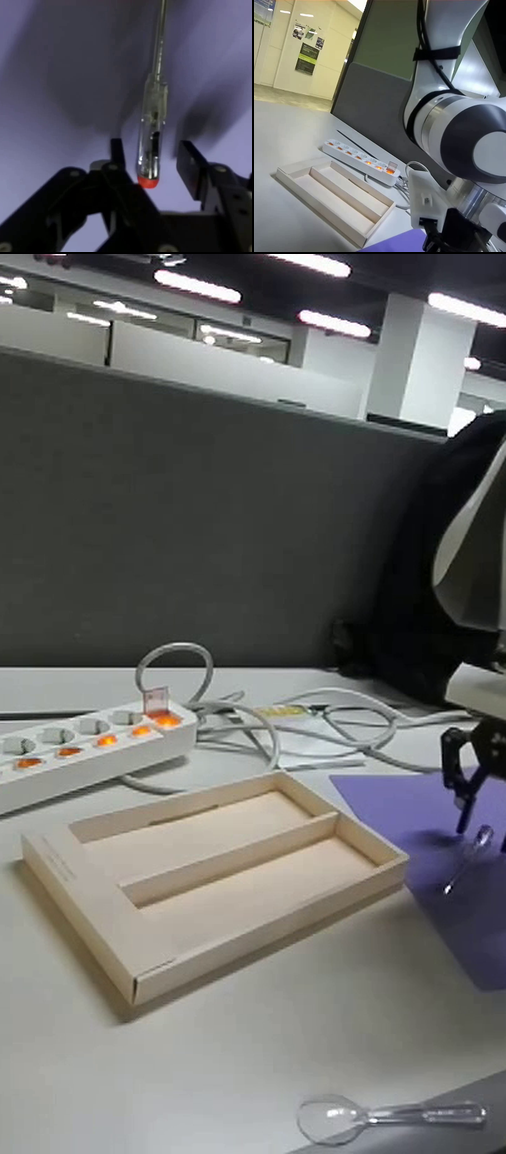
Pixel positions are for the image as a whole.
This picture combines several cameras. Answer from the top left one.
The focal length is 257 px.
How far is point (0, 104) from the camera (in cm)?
17.3
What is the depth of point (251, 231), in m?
0.076
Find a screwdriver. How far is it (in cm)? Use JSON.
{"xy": [154, 104], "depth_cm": 16.7}
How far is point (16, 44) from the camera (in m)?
0.161
